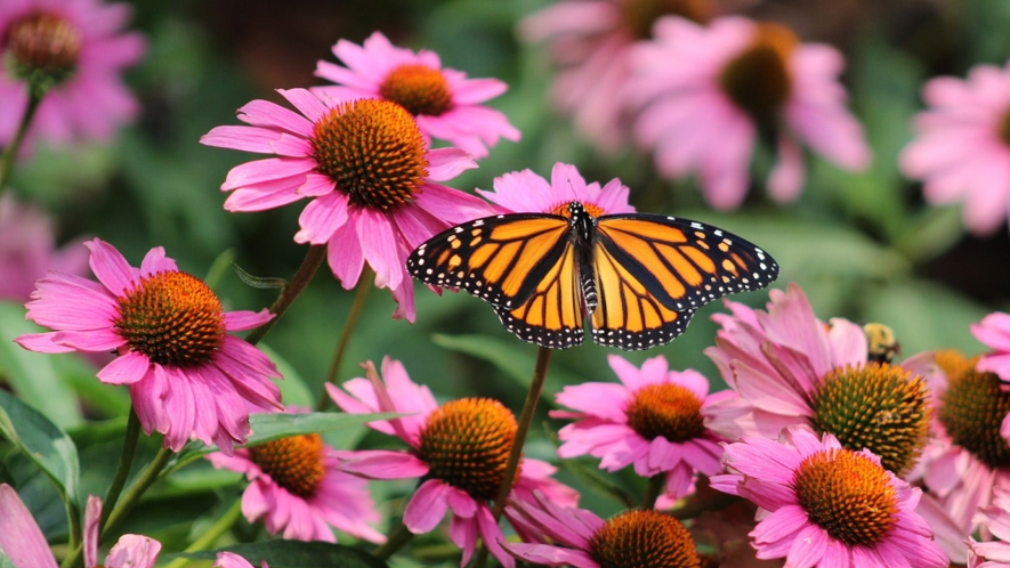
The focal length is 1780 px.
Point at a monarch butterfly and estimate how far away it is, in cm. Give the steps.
Location: (592, 272)
Endpoints: (406, 268), (775, 275)
Size in the image = sqrt((775 - 406)**2 + (275 - 268)**2) = 369 px
Physical size ~ 9.9 cm
Distance from the camera = focal length * physical size / size in the image = 1780 * 9.9 / 369 = 47.8 cm
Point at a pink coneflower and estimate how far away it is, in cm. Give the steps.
Location: (349, 183)
Endpoints: (211, 129), (485, 216)
Size in the image = sqrt((485 - 211)**2 + (216 - 129)**2) = 287 px
Physical size ~ 6.9 cm
Distance from the camera = focal length * physical size / size in the image = 1780 * 6.9 / 287 = 42.8 cm
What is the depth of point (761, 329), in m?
0.476
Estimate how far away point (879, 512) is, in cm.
41.6
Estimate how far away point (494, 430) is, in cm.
46.0
